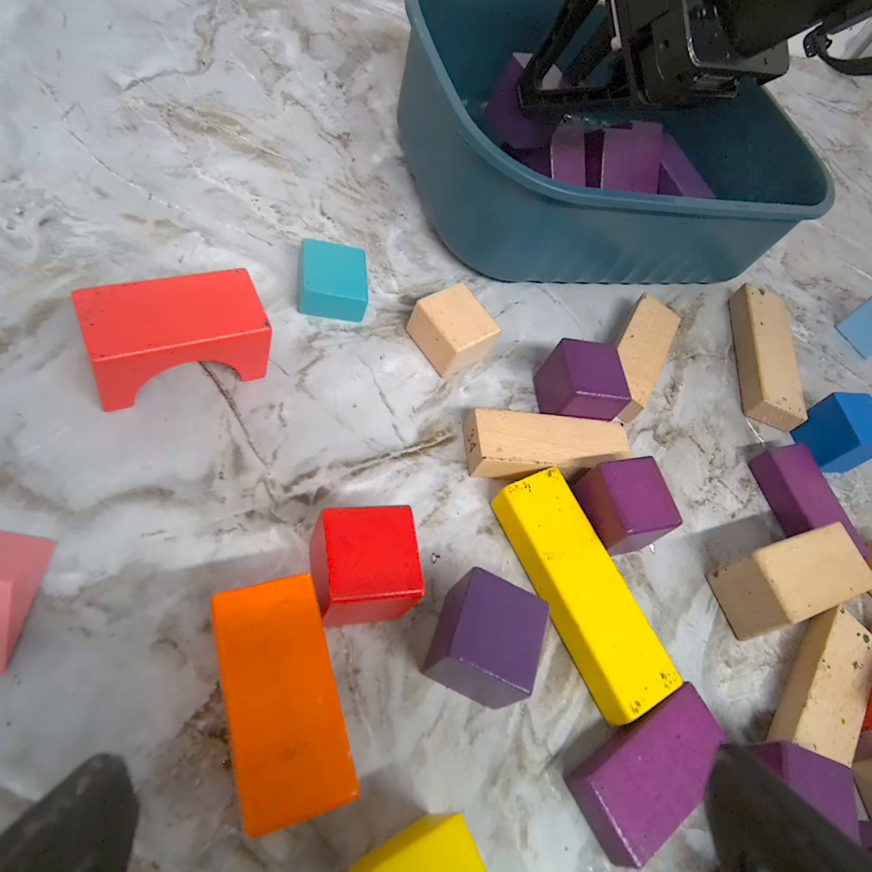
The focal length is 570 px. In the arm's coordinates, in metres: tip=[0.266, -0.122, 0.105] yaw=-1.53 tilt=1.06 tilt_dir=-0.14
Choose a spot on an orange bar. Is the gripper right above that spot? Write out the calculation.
Orange bar: at (280, 700)
Where the gripper would land: (347, 793)
Offset right in the image: about -0.019 m
Offset up in the image: about 0.020 m
Image right, in the arm's axes = (cos(yaw), sin(yaw)) = (cos(-1.53), sin(-1.53)) = (0.041, -0.999)
Image up, in the arm's axes = (-sin(yaw), cos(yaw)) = (0.999, 0.041)
Move = offset right * image right + offset up * image up = -0.019 * (0.041, -0.999) + 0.020 * (0.999, 0.041) = (0.019, 0.020) m
Goal = tip + move = (0.266, -0.122) + (0.019, 0.020) = (0.285, -0.102) m
Length of the move = sqrt(0.019^2 + 0.020^2) = 0.028 m
Lined up (within 0.02 m)? 0.028 >= 0.02, so no
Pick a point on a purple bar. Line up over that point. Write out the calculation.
Purple bar: at (643, 774)
Where the gripper would land: (347, 793)
Offset right in the image: about 0.102 m
Offset up in the image: about 0.007 m
Image right, in the arm's axes = (cos(yaw), sin(yaw)) = (cos(-1.53), sin(-1.53)) = (0.041, -0.999)
Image up, in the arm's axes = (-sin(yaw), cos(yaw)) = (0.999, 0.041)
Move = offset right * image right + offset up * image up = 0.102 * (0.041, -0.999) + 0.007 * (0.999, 0.041) = (0.011, -0.102) m
Goal = tip + move = (0.266, -0.122) + (0.011, -0.102) = (0.277, -0.224) m
Length of the move = sqrt(0.011^2 + (-0.102)^2) = 0.103 m
Lined up before the move (within 0.02 m)? 0.103 >= 0.02, so no
